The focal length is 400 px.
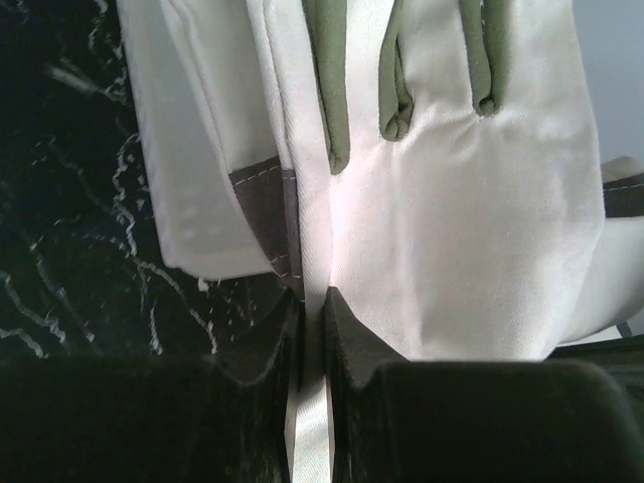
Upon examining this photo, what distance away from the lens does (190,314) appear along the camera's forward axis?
0.250 metres

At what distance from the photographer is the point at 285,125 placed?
11.2 cm

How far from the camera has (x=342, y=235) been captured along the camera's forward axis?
6.16 inches

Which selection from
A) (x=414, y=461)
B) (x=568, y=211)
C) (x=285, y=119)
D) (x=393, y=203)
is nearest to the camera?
(x=414, y=461)

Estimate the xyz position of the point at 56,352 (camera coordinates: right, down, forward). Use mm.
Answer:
(-141, 59, 214)

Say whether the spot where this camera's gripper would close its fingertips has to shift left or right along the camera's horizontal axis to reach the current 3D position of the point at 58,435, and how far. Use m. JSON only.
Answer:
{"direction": "left", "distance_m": 0.019}

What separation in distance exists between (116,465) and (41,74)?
27.4 centimetres

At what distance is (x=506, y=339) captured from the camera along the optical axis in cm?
18.1

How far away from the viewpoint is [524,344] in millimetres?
177

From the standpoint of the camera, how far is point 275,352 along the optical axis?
8.3 centimetres

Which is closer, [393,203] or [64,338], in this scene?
[393,203]

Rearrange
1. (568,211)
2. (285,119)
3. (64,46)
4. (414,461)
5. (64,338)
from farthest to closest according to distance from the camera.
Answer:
(64,46) > (64,338) > (568,211) > (285,119) > (414,461)

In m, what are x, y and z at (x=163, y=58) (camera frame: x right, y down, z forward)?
(-0.093, -0.115, 0.242)

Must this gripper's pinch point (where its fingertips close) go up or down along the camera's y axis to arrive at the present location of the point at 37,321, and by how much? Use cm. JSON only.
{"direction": "down", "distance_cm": 2.3}

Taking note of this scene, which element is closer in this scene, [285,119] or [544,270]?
[285,119]

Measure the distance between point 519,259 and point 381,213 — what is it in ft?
0.247

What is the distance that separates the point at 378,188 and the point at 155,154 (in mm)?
153

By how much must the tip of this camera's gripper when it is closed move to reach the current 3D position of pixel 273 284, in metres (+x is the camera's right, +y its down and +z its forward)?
(-0.028, 0.009, 0.131)

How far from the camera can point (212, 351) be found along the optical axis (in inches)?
9.97

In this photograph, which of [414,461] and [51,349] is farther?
[51,349]

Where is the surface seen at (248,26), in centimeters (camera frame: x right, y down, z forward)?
(-1.9, -6.2, 11.0)

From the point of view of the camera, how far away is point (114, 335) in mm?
228

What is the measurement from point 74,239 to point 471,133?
0.730 feet

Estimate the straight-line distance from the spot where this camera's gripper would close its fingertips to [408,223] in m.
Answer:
0.058

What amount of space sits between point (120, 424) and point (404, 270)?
157 mm

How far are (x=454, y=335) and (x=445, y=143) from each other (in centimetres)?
9.1

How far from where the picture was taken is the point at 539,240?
0.189 meters
